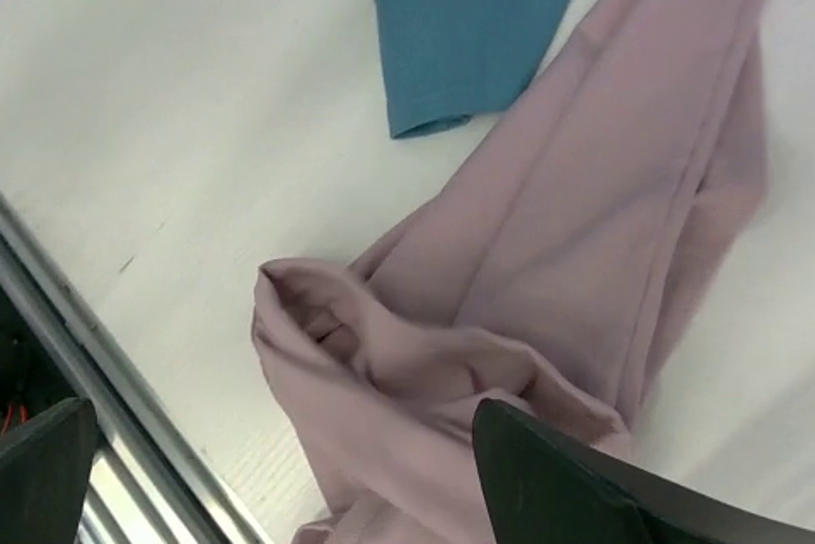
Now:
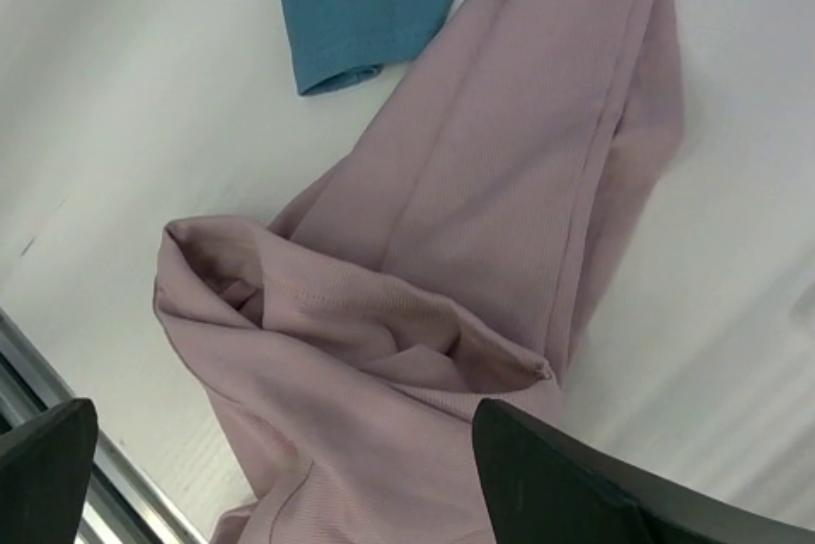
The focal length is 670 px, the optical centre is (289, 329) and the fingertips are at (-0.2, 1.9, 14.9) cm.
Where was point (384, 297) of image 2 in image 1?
[464, 338]
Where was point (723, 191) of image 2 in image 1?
[803, 251]
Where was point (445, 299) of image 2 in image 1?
[523, 345]
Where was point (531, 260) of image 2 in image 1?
[608, 308]
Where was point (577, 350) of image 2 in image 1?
[649, 393]
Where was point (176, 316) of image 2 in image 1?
[268, 344]
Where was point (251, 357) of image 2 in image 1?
[331, 391]
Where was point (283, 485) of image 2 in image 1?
[362, 506]
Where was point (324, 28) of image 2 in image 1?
[419, 78]
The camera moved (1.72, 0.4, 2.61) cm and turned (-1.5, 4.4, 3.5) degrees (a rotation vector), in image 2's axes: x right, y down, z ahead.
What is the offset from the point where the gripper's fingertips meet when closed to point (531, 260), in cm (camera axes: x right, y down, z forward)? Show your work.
In image 1: (608, 308)
Lens distortion: small, but the parallax is too slight for a reliable depth
Depth ~ 31.3 cm
Right of the camera = (x - centre x) * depth / focal length = (531 - 289) * 31.3 / 670 = 11.3 cm
Down from the camera = (y - centre y) * depth / focal length = (260 - 329) * 31.3 / 670 = -3.2 cm
From the fingertips = (right, down, depth) - fingertips = (11.3, -3.2, 31.3) - (-0.2, 1.9, 14.9) = (11.5, -5.1, 16.4) cm
Is that point where the fingertips would close? no
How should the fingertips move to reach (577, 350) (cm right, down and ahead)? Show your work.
In image 1: (649, 393)
Lens distortion: small, but the parallax is too slight for a reliable depth
Depth ~ 30.5 cm
Right of the camera = (x - centre x) * depth / focal length = (577 - 289) * 30.5 / 670 = 13.1 cm
Down from the camera = (y - centre y) * depth / focal length = (350 - 329) * 30.5 / 670 = 1.0 cm
From the fingertips = (right, down, depth) - fingertips = (13.1, 1.0, 30.5) - (-0.2, 1.9, 14.9) = (13.3, -0.9, 15.6) cm
Is that point where the fingertips would close? no
